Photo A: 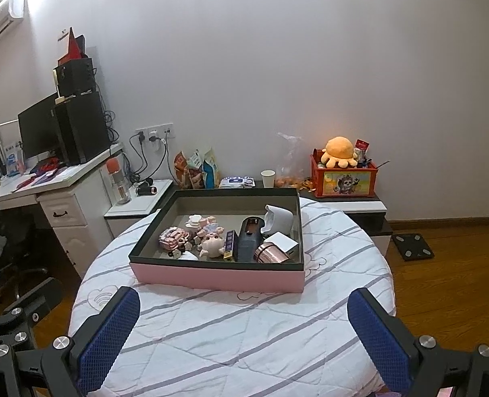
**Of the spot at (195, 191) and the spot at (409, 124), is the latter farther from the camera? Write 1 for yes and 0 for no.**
1

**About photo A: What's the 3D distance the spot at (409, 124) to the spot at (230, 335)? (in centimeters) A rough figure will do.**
148

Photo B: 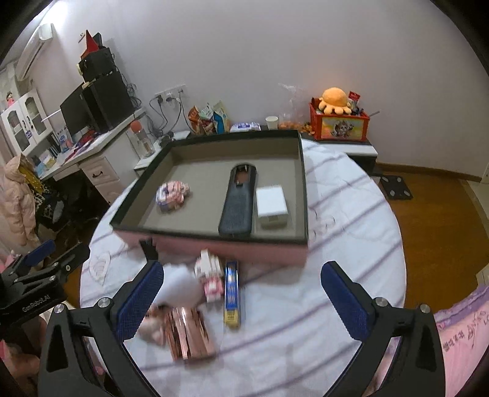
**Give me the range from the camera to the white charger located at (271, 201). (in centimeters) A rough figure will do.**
25

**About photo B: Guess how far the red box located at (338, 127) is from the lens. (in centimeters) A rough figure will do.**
86

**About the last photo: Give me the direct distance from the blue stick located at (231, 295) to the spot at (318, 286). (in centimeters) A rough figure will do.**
10

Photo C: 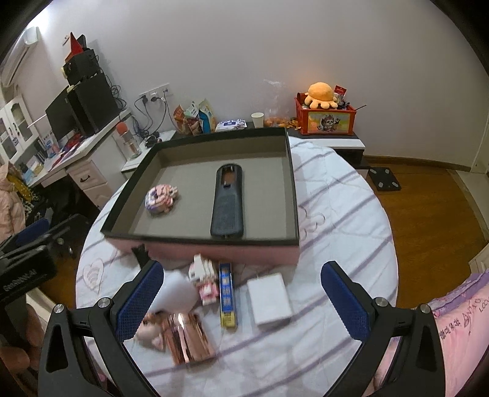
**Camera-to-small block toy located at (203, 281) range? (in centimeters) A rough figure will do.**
19

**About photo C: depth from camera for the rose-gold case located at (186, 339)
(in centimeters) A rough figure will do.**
15

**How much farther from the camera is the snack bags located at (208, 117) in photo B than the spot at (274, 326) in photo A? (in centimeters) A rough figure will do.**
75

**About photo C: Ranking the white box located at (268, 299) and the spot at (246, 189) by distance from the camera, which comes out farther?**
spot at (246, 189)

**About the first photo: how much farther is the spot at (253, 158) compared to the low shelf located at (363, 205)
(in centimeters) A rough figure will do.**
27

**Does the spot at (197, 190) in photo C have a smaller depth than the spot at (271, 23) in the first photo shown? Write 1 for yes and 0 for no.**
1

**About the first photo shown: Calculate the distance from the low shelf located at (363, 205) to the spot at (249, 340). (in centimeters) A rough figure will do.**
104

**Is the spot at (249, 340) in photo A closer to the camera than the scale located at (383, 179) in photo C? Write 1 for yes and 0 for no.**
1

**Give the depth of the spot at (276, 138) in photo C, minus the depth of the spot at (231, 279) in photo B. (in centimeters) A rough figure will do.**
13

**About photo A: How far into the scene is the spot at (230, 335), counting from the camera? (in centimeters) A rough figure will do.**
29

